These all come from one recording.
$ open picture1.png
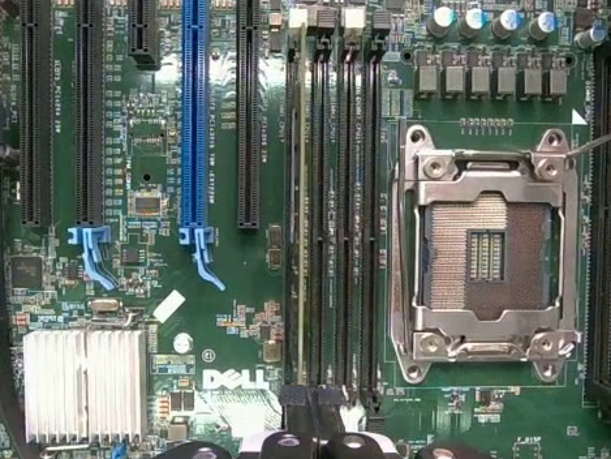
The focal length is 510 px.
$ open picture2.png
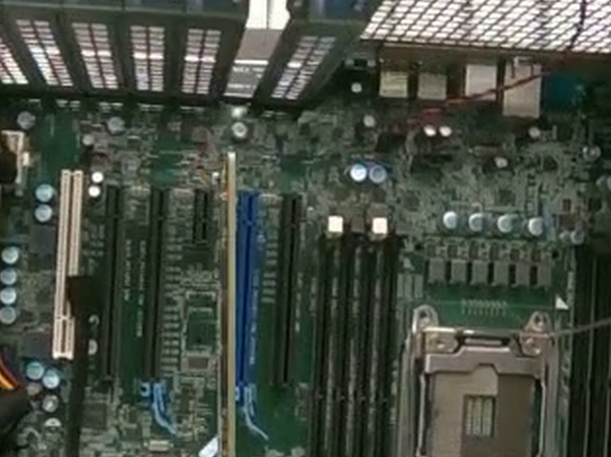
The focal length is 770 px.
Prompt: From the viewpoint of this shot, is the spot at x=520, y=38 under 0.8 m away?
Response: Yes

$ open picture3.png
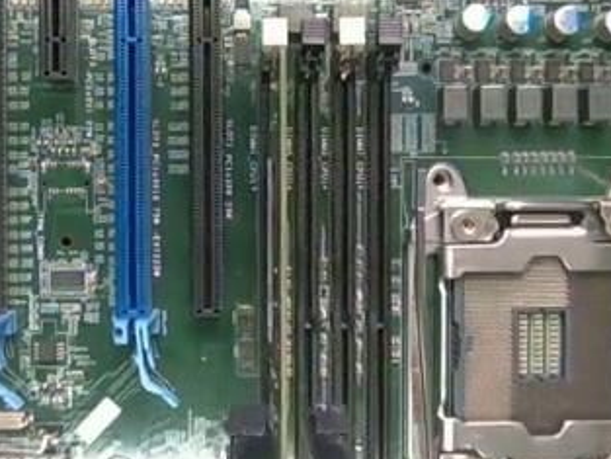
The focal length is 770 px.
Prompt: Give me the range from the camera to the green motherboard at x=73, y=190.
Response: 0.212 m

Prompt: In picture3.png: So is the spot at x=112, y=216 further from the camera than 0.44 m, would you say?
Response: No

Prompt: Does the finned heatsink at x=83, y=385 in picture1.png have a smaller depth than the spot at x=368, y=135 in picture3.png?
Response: Yes

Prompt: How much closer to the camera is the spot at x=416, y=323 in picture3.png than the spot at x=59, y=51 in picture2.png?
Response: 0.074 m

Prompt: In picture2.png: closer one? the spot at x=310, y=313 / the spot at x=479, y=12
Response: The spot at x=479, y=12

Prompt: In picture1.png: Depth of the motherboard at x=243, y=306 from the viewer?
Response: 0.203 m

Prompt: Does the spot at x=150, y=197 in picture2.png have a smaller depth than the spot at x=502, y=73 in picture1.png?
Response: No

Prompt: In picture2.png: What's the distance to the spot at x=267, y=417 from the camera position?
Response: 0.357 m

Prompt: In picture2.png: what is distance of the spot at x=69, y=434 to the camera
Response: 0.332 m

